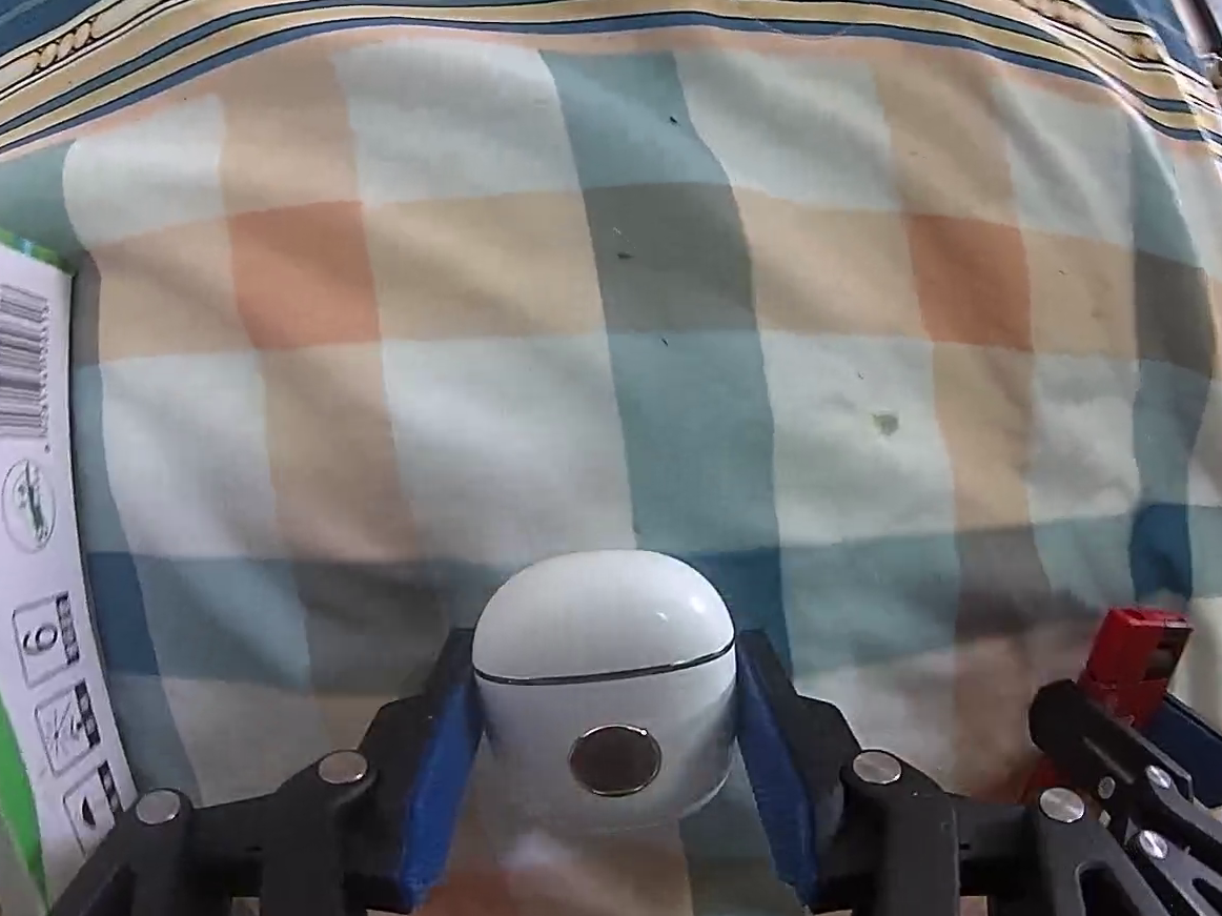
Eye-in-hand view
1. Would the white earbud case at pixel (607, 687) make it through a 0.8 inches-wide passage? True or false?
false
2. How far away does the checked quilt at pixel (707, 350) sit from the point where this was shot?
13.4 centimeters, roughly.
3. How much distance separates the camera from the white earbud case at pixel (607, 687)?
About 9.6 centimeters.
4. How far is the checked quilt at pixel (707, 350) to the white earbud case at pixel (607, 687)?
The distance is about 7.3 centimeters.
